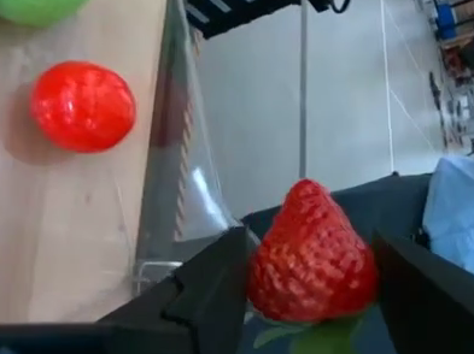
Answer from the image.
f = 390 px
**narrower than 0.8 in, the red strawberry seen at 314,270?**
No

